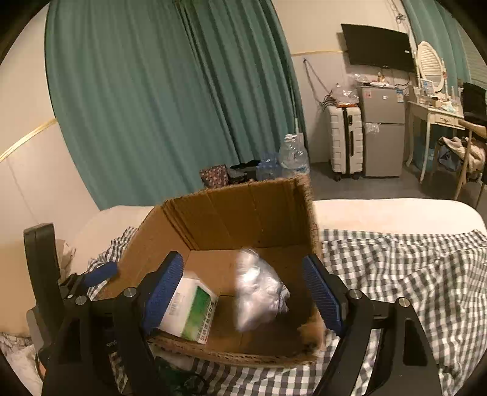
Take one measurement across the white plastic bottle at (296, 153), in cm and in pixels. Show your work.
True size ≈ 24.1 cm
Edge pixels: (278, 157), (307, 152)
Size in pixels = sqrt((307 - 278)^2 + (157 - 152)^2) = 29 px
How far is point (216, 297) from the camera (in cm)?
28.5
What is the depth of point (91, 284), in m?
0.165
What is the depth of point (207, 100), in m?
1.751
